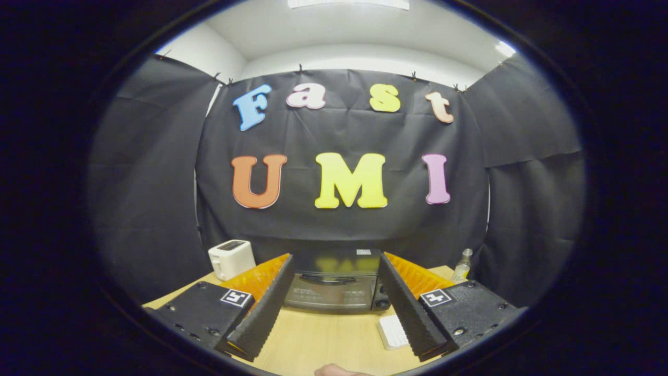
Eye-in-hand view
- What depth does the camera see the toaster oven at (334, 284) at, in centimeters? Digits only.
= 34.7
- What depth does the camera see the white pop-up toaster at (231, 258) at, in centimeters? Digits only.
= 47.6
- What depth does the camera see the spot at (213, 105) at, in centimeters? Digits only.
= 70.1
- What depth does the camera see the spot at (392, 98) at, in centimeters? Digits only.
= 79.8
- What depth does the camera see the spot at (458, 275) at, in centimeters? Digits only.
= 41.5
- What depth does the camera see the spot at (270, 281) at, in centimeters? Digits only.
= 9.4
